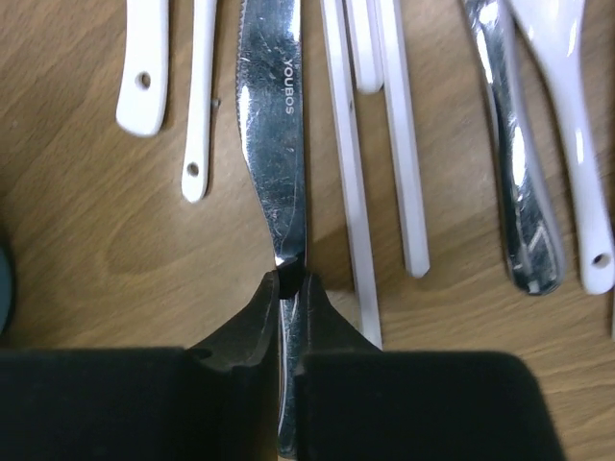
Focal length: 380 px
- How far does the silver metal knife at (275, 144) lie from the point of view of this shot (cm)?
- The silver metal knife at (275, 144) sits 12.8 cm from the camera.
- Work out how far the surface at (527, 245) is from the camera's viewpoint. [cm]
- The estimated depth of the surface at (527, 245) from the camera is 12.4 cm.
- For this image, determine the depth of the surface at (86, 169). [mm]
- The surface at (86, 169) sits 155 mm from the camera.
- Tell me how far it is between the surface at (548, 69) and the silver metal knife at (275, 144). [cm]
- distance from the surface at (548, 69) to the silver metal knife at (275, 144) is roughly 8.3 cm
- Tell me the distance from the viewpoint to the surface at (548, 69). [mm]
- The surface at (548, 69) appears at a camera distance of 104 mm.
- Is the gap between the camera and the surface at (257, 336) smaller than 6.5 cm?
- No
